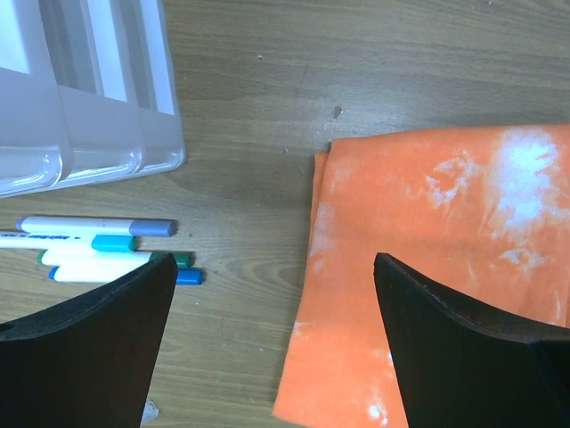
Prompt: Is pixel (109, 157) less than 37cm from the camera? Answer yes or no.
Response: yes

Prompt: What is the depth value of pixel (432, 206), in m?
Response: 0.222

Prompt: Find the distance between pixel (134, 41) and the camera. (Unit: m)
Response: 0.206

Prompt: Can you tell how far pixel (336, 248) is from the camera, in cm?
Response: 23.4

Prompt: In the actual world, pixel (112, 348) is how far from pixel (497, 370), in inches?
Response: 3.7

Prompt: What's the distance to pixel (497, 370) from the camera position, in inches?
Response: 2.4

